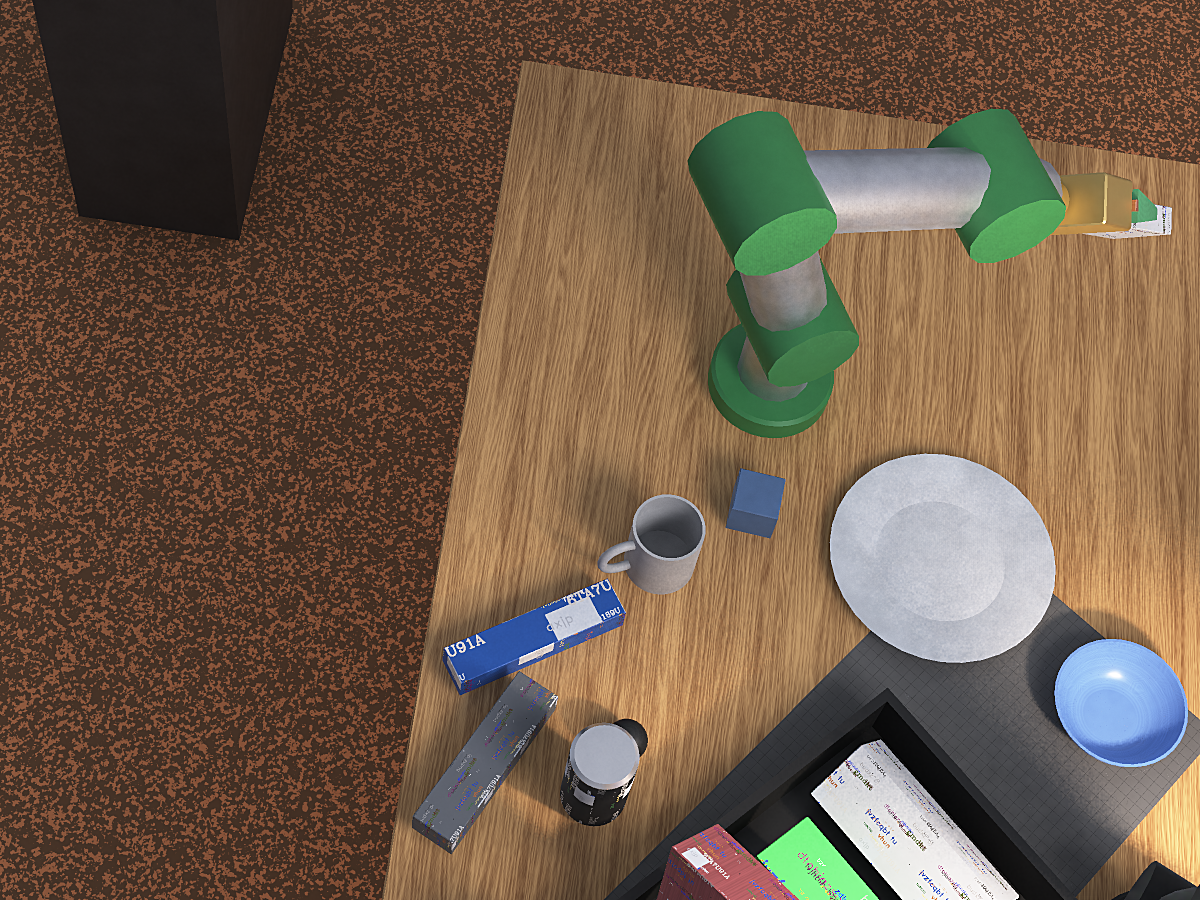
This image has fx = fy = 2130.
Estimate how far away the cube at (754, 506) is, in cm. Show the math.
Actual size ~ 6.4 cm
Edges: (749, 532), (762, 473)
Size in pixels = sqrt((762 - 749)**2 + (532 - 473)**2) = 60 px
Distance = focal length * actual size / size in pixels = 2130 * 6.4 / 60 = 227.2 cm
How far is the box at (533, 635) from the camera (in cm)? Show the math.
Actual size ~ 18.8 cm
Edges: (449, 672), (618, 600)
Size in pixels = sqrt((618 - 449)**2 + (672 - 600)**2) = 184 px
Distance = focal length * actual size / size in pixels = 2130 * 18.8 / 184 = 217.6 cm
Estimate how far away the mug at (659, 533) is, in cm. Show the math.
Actual size ~ 10.2 cm
Edges: (636, 585), (677, 496)
Size in pixels = sqrt((677 - 636)**2 + (585 - 496)**2) = 98 px
Distance = focal length * actual size / size in pixels = 2130 * 10.2 / 98 = 221.7 cm
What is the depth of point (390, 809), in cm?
283.8
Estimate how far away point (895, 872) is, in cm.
203.3
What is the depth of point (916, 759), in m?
2.120
